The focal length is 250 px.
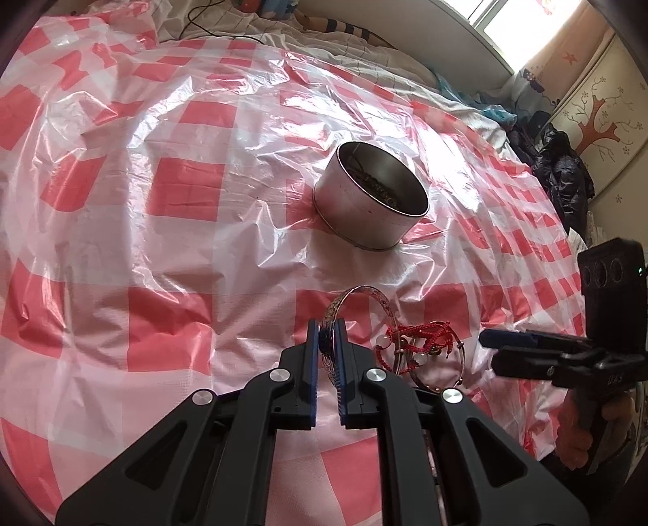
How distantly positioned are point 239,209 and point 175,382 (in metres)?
0.13

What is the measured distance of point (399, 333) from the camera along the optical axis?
0.18 m

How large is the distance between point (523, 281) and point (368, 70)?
62.8cm

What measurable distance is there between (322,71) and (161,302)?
524 millimetres

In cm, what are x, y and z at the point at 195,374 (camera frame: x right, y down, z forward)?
(-7.1, 6.1, 11.6)

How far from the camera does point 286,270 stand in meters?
0.17

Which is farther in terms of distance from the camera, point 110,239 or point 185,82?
point 185,82

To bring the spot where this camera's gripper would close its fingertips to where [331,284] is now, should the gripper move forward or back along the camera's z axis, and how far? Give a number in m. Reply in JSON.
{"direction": "forward", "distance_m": 0.046}

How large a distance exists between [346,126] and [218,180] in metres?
0.23

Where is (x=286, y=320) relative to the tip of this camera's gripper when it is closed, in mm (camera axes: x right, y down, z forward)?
(-23, 1, 24)

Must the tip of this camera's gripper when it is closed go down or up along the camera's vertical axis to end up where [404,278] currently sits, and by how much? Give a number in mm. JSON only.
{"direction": "up", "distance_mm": 22}

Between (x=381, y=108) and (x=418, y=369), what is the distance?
467mm

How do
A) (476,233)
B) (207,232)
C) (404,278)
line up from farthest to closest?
1. (476,233)
2. (404,278)
3. (207,232)

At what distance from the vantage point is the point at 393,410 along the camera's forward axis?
6.2 cm

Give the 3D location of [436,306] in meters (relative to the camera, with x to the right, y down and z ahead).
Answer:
(0.100, 0.038, 0.201)

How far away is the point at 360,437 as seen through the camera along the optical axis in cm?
12.9

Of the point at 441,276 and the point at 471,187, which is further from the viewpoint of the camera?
the point at 471,187

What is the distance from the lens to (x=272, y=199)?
19.6cm

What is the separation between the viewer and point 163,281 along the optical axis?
13.2 centimetres

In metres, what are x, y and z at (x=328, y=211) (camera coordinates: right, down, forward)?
(0.005, -0.044, 0.205)

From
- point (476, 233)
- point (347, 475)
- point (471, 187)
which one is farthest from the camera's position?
point (471, 187)

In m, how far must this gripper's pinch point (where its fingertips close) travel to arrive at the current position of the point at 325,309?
0.04

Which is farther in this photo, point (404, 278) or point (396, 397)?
point (404, 278)

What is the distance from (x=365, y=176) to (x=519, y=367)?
0.738ft

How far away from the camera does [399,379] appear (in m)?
0.08

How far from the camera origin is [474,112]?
0.69m

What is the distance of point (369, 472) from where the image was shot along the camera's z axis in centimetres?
11.1
